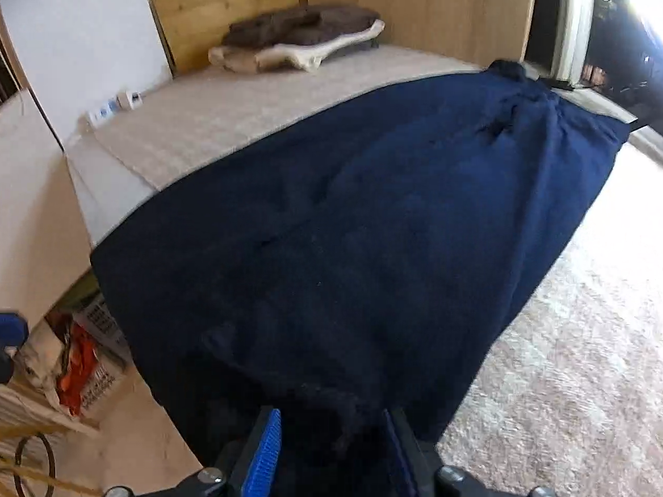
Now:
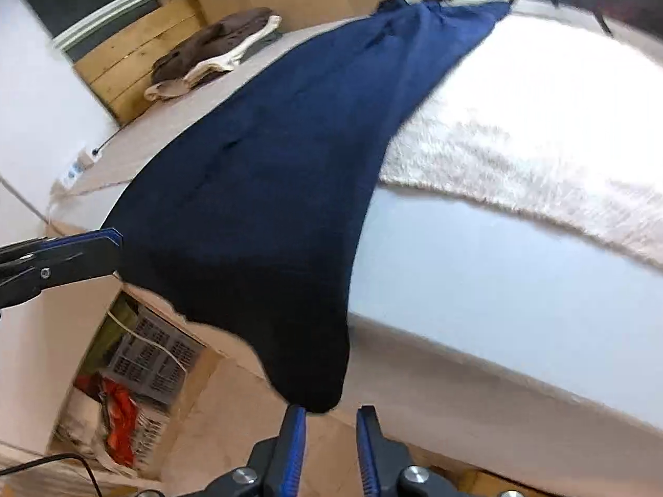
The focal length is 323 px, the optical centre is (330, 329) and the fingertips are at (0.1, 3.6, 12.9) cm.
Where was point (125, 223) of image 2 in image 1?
[122, 266]
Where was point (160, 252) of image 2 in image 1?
[149, 337]
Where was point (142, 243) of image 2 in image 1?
[133, 309]
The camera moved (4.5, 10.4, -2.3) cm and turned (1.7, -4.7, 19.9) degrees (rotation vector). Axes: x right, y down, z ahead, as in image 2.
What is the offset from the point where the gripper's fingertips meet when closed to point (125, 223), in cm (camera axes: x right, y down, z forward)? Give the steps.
Same point in image 1: (122, 266)
Lens distortion: too large to triangulate
Estimated depth ≈ 24.1 cm
Right of the camera ≈ -18.8 cm
Down from the camera ≈ -9.7 cm
Offset = (right, down, depth) − fingertips = (-18.8, -9.7, 24.1) − (0.1, 3.6, 12.9) = (-18.9, -13.3, 11.2) cm
If I closed now, would that point be between the fingertips? no
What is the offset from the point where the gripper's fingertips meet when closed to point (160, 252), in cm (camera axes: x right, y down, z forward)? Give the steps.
Same point in image 1: (149, 337)
Lens distortion: too large to triangulate
Estimated depth ≈ 20.1 cm
Right of the camera ≈ -12.0 cm
Down from the camera ≈ -5.5 cm
Offset = (right, down, depth) − fingertips = (-12.0, -5.5, 20.1) − (0.1, 3.6, 12.9) = (-12.1, -9.1, 7.2) cm
If I closed now, would that point be between the fingertips? no
